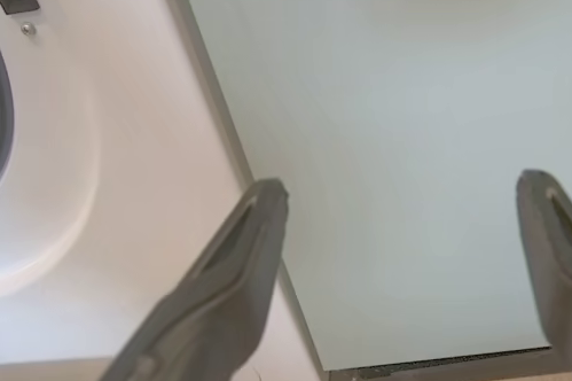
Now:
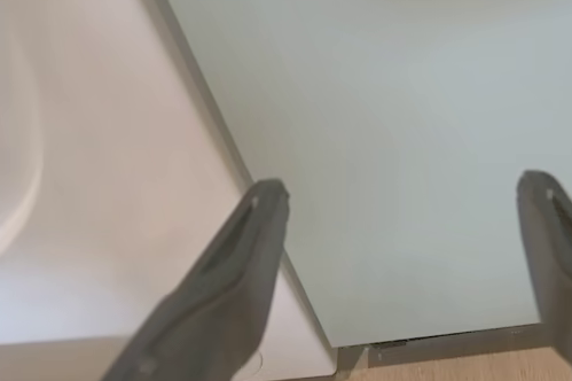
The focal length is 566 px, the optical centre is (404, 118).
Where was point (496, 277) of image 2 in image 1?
[478, 300]
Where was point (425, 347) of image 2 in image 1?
[407, 376]
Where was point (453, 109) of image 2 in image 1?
[431, 159]
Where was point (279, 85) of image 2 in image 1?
[294, 136]
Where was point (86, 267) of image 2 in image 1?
[116, 289]
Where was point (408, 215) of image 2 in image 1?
[394, 247]
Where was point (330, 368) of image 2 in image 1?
out of view
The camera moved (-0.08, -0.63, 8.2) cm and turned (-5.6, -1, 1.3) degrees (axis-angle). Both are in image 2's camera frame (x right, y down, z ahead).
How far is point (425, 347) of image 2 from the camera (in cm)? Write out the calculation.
In image 1: (407, 376)
Lens distortion: small
Without the rotation = (407, 376) rotated by (5.6, 1, -1.3) degrees = (422, 312)
Shift in y = 312 − 347 = -35 px
Pixels from centre = 312 − 118 = 194 px
Depth = (focal length × move down − pixels from centre × move ahead) / shift = (566 × (-0.63) − 194 × 8.2) / (-35) = (-356.58 − 1590.8) / (-35) = -1947.38 / (-35) = 55.6 cm
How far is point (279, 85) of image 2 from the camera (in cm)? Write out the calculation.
In image 1: (294, 136)
Lens distortion: small
Without the rotation = (294, 136) rotated by (5.6, 1, -1.3) degrees = (304, 83)
Shift in x = 304 − 279 = 25 px
Pixels from centre = 304 − 404 = -100 px
Depth = (focal length × move right − pixels from centre × move ahead) / shift = (566 × (-0.08) − (-100) × 8.2) / 25 = (-45.28 − (-820)) / 25 = 774.72 / 25 = 31.0 cm
